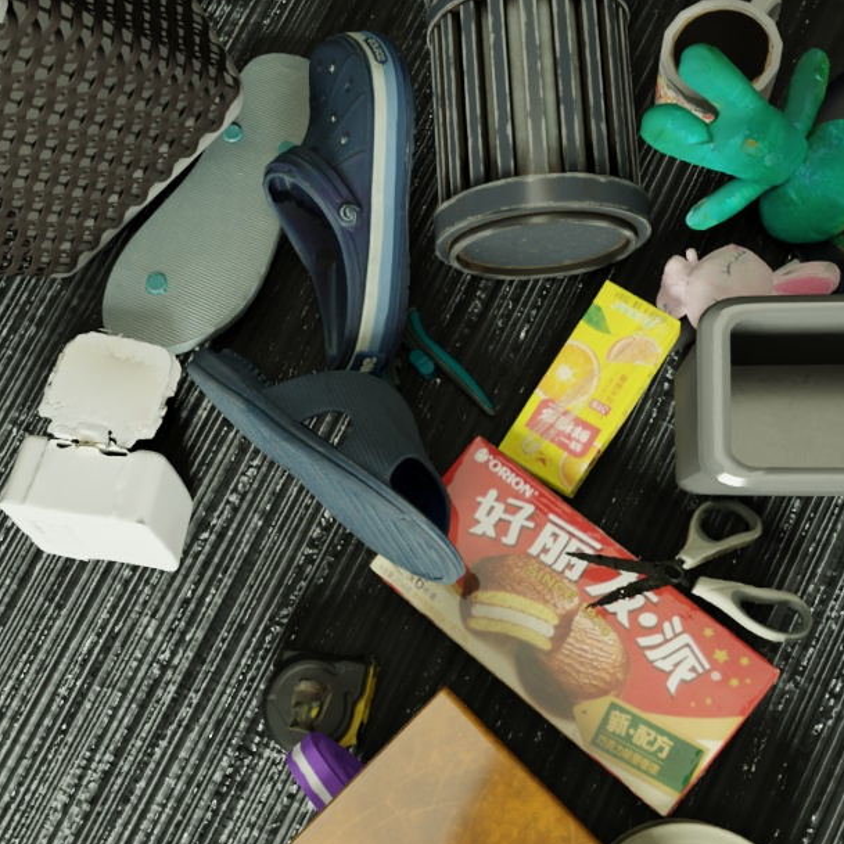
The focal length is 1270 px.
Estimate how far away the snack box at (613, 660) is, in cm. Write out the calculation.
Endpoints: (443, 478), (742, 725)
True span: about 24.5 cm
Apparent span = sqrt((742 - 443)^2 + (725 - 478)^2) = 388 px
Depth = focal length * true span / apparent span = 1270 * 24.5 / 388 = 80.2 cm
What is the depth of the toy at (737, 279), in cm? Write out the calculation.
Endpoints: (657, 307), (834, 264)
True span: about 11.8 cm
Apparent span = sqrt((834 - 657)^2 + (307 - 264)^2) = 182 px
Depth = focal length * true span / apparent span = 1270 * 11.8 / 182 = 82.3 cm
